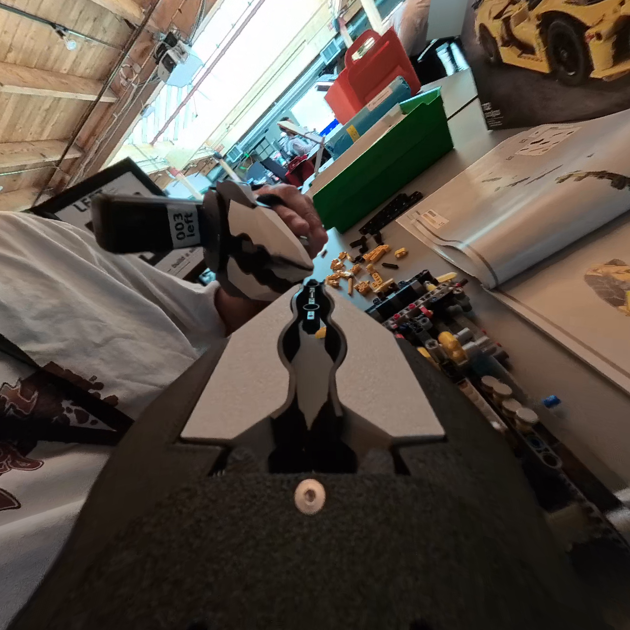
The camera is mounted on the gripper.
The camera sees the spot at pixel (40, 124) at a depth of 384.4 cm.
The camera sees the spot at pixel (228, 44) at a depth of 445.0 cm.
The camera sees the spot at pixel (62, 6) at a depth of 288.3 cm.
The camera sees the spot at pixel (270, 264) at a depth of 20.3 cm.
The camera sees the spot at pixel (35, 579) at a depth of 18.8 cm.
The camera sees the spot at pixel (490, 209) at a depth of 29.4 cm.
